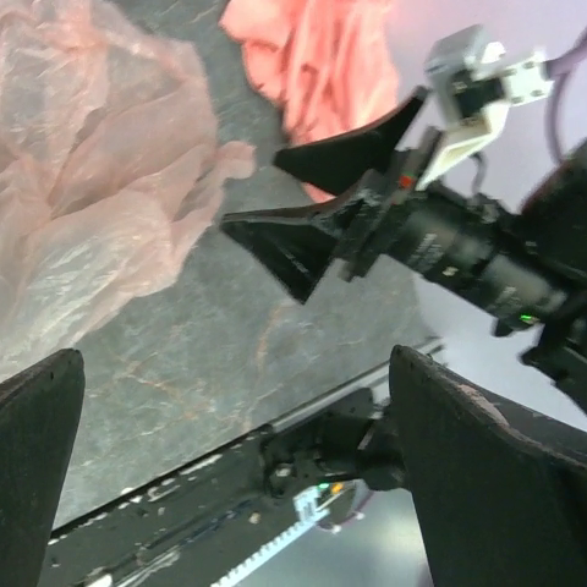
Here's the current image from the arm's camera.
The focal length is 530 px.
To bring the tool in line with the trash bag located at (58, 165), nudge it left.
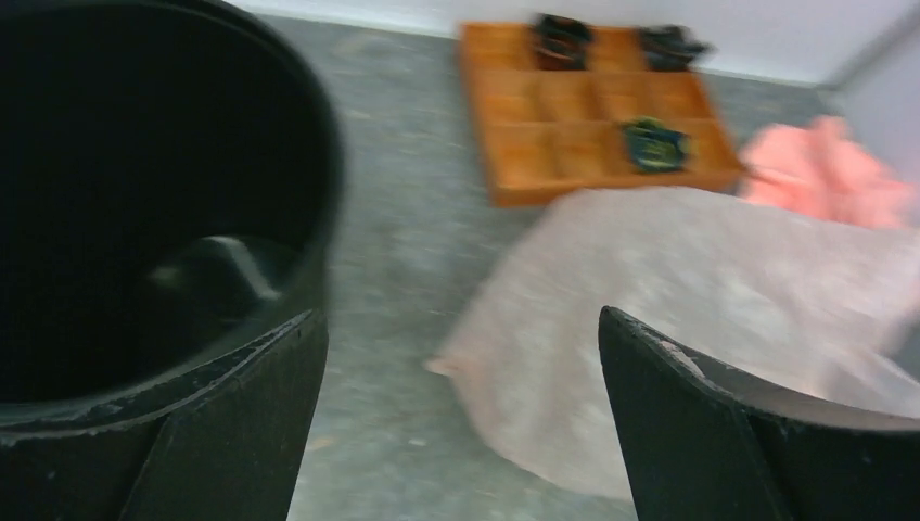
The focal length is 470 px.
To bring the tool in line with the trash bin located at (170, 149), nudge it left.
